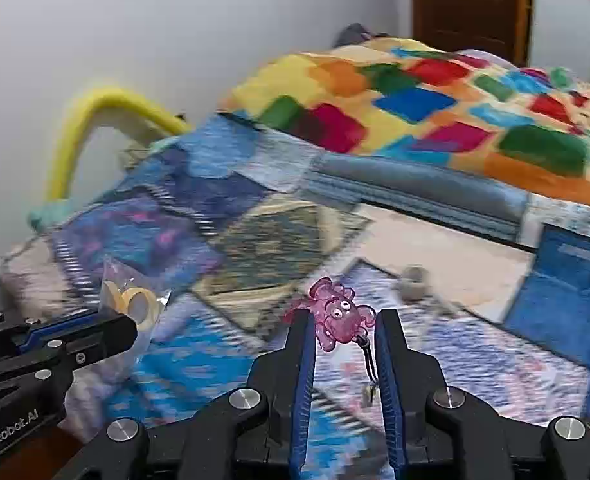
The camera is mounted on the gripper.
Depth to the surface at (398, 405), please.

7.5 centimeters.

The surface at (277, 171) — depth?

77.8 centimeters.

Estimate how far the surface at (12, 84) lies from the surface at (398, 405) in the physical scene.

129.2 centimeters.

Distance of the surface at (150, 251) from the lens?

52.8 centimeters.

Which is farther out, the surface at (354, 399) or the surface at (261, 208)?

The surface at (261, 208).

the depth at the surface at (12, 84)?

89.3 centimeters.

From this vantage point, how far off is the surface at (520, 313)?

38.5 centimeters.

